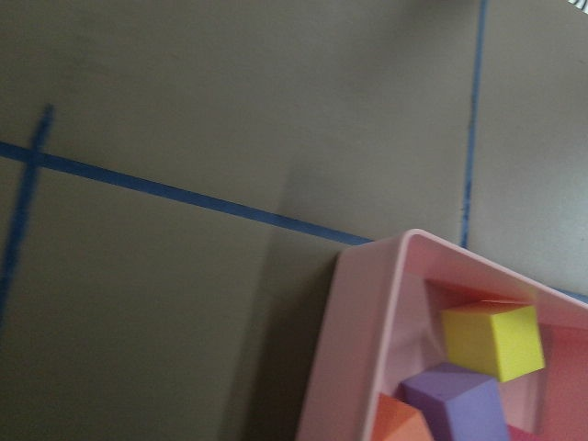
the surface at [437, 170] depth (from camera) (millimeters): 454
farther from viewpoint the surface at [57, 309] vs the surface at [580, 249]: surface at [580, 249]
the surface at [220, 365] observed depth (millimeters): 340
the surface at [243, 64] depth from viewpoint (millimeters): 372
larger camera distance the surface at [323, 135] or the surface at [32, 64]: surface at [323, 135]
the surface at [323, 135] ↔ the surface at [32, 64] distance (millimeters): 238
